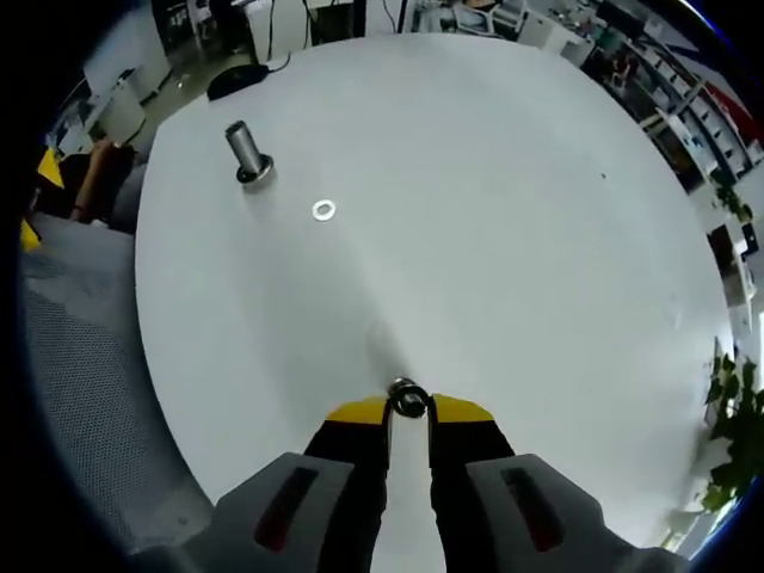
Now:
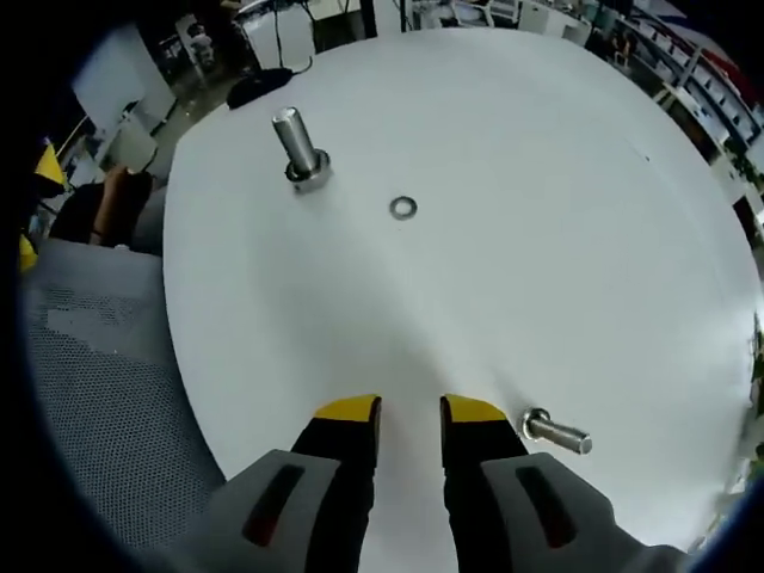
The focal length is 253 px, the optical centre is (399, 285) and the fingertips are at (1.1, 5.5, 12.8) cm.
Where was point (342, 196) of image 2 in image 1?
[279, 197]
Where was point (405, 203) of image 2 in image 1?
[325, 206]
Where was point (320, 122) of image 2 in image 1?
[275, 123]
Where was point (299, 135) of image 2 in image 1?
[246, 144]
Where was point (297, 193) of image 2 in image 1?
[244, 192]
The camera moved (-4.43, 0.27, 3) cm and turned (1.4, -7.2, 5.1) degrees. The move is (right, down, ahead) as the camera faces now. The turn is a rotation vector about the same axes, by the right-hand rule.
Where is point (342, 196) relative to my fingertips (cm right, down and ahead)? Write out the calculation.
In image 1: (279, 197)
Lens distortion: too large to triangulate
Depth by eye ≈ 17.8 cm
Right of the camera ≈ -4.3 cm
Down from the camera ≈ -6.7 cm
From the fingertips = (right, down, depth) − fingertips = (-4.3, -6.7, 17.8) − (1.1, 5.5, 12.8) = (-5.4, -12.2, 5.0) cm
Between the fingers? no
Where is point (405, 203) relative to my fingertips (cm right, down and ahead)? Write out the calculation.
In image 1: (325, 206)
Lens distortion: too large to triangulate
Depth by eye ≈ 17.2 cm
Right of the camera ≈ 0.4 cm
Down from the camera ≈ -5.8 cm
From the fingertips = (right, down, depth) − fingertips = (0.4, -5.8, 17.2) − (1.1, 5.5, 12.8) = (-0.7, -11.3, 4.4) cm
Between the fingers? no
